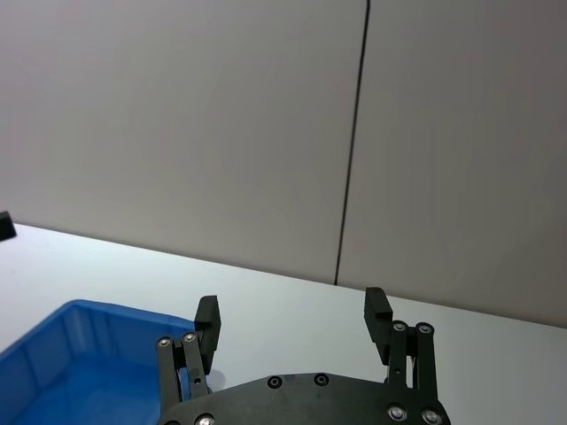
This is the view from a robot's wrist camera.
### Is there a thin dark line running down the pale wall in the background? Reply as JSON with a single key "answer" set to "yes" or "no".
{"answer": "yes"}

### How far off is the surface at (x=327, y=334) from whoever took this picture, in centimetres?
About 47.0 centimeters

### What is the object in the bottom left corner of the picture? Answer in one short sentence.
It is a blue plastic bin.

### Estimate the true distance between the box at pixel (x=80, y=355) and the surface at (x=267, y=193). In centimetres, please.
About 33.2 centimeters

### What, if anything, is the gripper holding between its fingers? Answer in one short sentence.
The gripper is not holding anything.

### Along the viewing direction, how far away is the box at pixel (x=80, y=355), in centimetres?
About 41.0 centimeters

